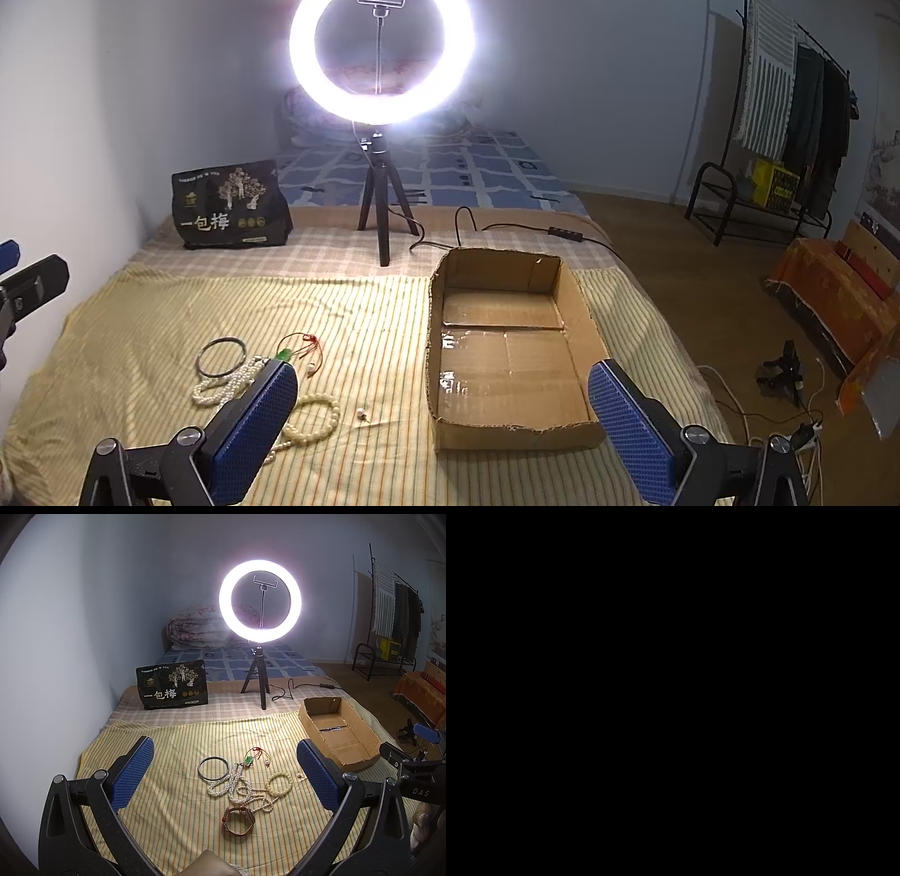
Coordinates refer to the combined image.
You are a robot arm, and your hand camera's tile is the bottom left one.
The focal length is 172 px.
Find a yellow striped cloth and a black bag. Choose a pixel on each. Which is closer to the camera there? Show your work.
Yellow striped cloth: pixel (178, 753), depth ≈ 39.2 cm
Black bag: pixel (173, 688), depth ≈ 55.3 cm
Compare the depths: 39.2 < 55.3
Answer: yellow striped cloth
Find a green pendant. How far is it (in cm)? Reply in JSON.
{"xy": [248, 761], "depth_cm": 36.6}
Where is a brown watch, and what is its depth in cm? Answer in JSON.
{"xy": [238, 818], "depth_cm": 25.0}
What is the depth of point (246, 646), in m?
1.295
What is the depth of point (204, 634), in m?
1.214
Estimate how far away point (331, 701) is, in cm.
48.5
